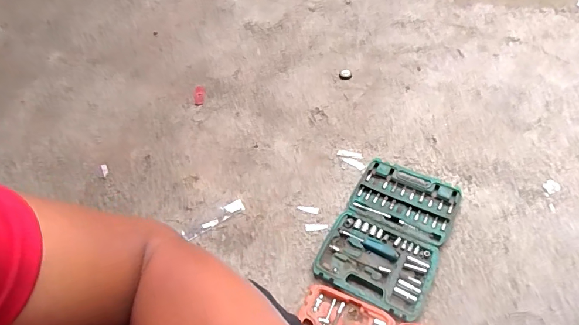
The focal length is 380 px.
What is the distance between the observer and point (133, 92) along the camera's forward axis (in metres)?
1.368

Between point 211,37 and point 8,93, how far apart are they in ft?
2.499

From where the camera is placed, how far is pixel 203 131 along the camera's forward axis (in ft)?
3.986

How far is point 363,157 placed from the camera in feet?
3.692

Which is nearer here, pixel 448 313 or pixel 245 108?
pixel 448 313

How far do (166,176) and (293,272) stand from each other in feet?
1.560

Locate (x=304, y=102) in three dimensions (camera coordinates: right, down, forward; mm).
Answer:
(49, -198, 1269)

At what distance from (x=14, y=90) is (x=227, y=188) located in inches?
37.04

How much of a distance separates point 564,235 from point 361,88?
719 mm

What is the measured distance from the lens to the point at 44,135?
121.7 centimetres

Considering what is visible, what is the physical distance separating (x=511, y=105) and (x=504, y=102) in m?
0.020

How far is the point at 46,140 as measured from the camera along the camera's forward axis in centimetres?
118.7

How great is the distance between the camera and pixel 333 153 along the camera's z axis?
114.2 centimetres

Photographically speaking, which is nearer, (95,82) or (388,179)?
(388,179)

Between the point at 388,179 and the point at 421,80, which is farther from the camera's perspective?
the point at 421,80

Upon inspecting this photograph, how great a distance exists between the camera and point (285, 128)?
1212mm

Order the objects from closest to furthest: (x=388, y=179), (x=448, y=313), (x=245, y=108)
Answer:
(x=448, y=313)
(x=388, y=179)
(x=245, y=108)

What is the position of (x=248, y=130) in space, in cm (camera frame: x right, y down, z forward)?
(-13.0, -10.3, 121.4)

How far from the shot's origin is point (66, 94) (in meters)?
1.345

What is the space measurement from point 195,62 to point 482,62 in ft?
3.467

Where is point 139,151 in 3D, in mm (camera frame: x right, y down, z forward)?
(-462, -33, 1172)

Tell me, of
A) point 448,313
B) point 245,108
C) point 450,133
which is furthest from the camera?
point 245,108

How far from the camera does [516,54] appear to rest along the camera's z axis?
141.2cm
